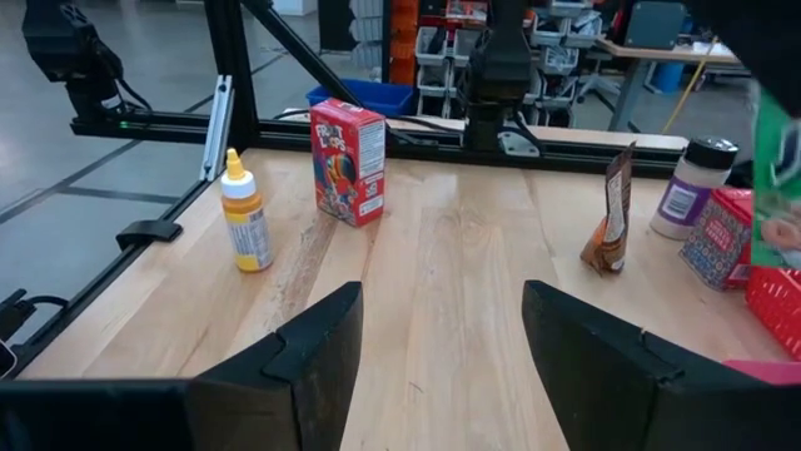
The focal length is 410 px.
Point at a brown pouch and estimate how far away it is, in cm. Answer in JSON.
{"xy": [605, 249], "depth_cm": 38.9}
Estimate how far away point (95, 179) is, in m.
2.196
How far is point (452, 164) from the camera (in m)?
0.605
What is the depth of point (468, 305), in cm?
36.7
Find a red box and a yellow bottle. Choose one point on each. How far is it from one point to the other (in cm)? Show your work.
Red box: at (348, 129), depth ≈ 40.1 cm
Yellow bottle: at (243, 208), depth ≈ 35.1 cm
Difference across the image ≈ 11.7 cm
Depth difference = 40.1 - 35.1 = 5.0 cm
Distance = √(difference across the image² + depth difference²) = √(11.7² + 5.0²) = 12.7 cm
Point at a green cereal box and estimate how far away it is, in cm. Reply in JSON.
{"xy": [777, 137], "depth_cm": 21.0}
